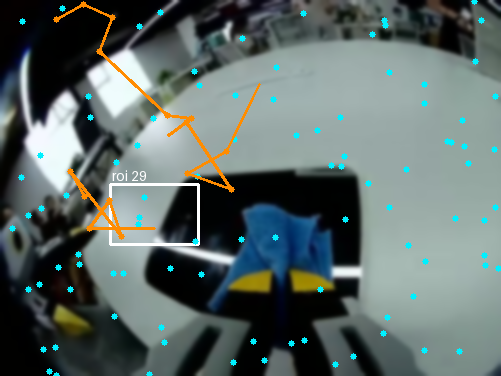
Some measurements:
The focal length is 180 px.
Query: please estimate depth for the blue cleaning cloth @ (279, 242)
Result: 0.110m
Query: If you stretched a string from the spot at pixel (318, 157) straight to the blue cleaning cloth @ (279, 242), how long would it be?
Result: 0.122m
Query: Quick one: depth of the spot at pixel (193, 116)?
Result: 0.468m
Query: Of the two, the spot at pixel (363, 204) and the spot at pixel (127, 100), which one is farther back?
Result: the spot at pixel (127, 100)
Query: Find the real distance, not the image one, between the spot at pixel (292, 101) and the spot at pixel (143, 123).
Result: 4.745m
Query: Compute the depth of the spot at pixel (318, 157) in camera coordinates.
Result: 0.193m
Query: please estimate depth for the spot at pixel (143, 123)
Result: 3.835m
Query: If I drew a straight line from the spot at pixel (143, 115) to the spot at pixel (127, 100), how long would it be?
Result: 0.714m
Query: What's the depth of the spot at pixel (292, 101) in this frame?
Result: 0.302m
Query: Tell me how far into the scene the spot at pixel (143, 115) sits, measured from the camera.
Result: 3.619m
